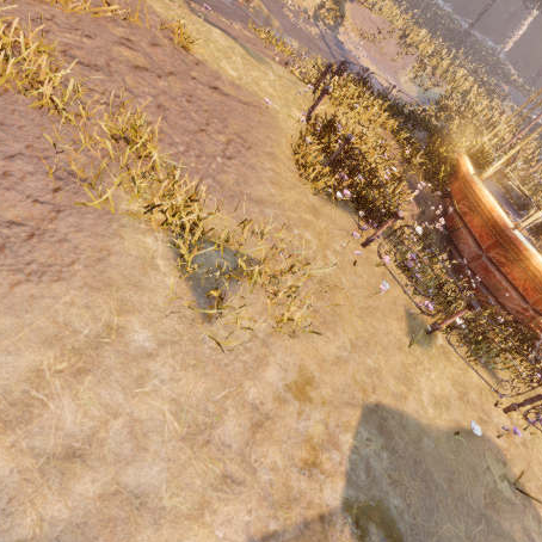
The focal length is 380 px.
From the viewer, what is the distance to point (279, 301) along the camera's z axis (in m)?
4.98

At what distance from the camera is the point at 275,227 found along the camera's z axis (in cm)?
611

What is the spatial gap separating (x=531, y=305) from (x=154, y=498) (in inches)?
430

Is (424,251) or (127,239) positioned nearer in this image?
(127,239)

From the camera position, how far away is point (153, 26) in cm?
787

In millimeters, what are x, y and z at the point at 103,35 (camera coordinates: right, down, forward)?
(-2676, -3692, 6507)

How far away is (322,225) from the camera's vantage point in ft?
23.2

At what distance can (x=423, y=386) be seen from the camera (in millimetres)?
5828

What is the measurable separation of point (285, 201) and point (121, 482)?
5.14 meters

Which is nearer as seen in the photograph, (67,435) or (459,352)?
(67,435)

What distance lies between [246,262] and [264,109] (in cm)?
495

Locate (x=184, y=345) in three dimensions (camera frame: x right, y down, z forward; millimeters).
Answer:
(-870, 763, 3751)

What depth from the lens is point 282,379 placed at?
13.8 feet

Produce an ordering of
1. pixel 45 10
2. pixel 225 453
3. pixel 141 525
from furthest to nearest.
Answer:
1. pixel 45 10
2. pixel 225 453
3. pixel 141 525

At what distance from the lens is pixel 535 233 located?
1243 centimetres

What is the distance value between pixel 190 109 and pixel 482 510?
24.6 feet

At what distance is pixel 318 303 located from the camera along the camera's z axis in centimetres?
549

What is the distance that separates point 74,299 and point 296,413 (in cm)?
252

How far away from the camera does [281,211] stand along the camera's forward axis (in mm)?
6501

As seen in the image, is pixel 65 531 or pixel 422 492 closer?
pixel 65 531

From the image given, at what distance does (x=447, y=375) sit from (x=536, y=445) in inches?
91.3

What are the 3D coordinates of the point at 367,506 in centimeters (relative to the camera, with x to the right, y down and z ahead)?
(102, 252, 382)

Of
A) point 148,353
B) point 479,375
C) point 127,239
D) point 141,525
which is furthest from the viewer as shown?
point 479,375
